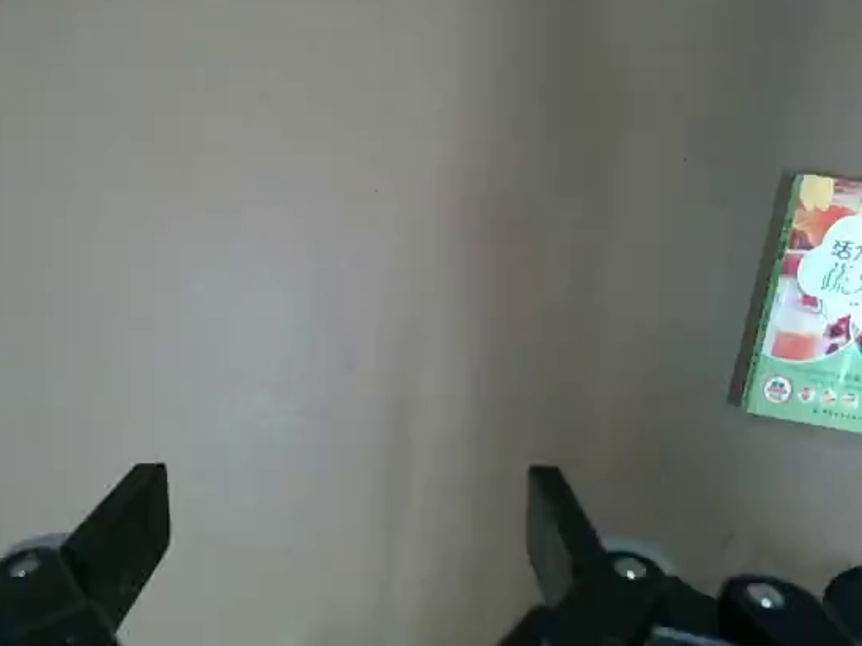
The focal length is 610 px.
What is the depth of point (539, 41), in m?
0.579
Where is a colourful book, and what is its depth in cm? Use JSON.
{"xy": [813, 350], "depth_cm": 59.7}
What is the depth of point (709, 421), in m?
0.621
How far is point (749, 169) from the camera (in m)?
0.590
